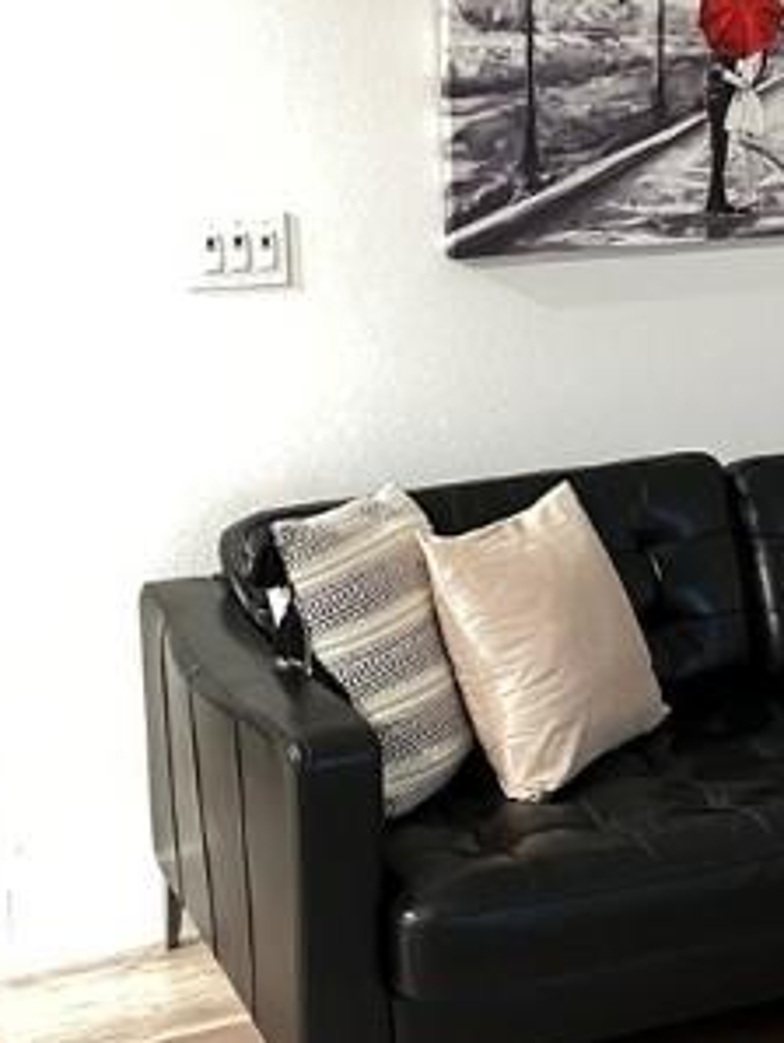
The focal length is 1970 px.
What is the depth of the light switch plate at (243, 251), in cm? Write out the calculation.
Endpoints: (193, 251), (296, 251)
True span ~ 17.7 cm
Apparent span = 296 - 193 = 103 px
Depth = focal length * true span / apparent span = 1970 * 17.7 / 103 = 338.5 cm
